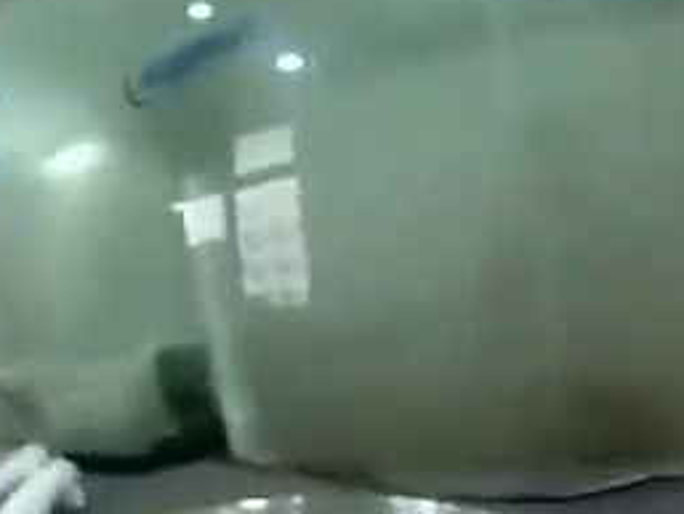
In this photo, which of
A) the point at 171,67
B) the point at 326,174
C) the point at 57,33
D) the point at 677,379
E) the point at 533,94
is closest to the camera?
the point at 677,379

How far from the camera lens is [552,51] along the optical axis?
48.5 cm

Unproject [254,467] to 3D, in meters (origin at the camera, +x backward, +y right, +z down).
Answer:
(-0.605, -0.098, 0.241)

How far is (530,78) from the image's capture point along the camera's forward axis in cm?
49.7

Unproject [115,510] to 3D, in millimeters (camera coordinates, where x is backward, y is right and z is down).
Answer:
(-480, -221, 250)

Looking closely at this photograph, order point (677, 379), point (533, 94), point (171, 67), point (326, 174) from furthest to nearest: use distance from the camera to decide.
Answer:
point (171, 67) → point (326, 174) → point (533, 94) → point (677, 379)

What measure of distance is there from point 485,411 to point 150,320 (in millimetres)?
472

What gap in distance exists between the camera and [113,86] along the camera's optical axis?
2.530 feet

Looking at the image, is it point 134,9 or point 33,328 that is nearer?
point 134,9

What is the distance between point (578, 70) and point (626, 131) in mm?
73

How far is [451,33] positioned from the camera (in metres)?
0.533

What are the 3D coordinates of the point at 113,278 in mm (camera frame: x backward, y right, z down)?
(-783, -339, 30)

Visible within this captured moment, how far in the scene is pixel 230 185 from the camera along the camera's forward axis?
0.671 metres

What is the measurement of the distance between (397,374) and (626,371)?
23.5 centimetres

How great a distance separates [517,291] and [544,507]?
0.664 feet

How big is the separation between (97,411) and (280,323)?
1.344 ft

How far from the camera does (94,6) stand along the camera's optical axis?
2.611 feet

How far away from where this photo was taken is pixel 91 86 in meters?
0.798

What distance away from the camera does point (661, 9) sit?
429mm

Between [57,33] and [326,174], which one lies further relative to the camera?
[57,33]

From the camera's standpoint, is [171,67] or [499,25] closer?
[499,25]

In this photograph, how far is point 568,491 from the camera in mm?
399

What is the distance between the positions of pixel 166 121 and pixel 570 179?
51.9cm
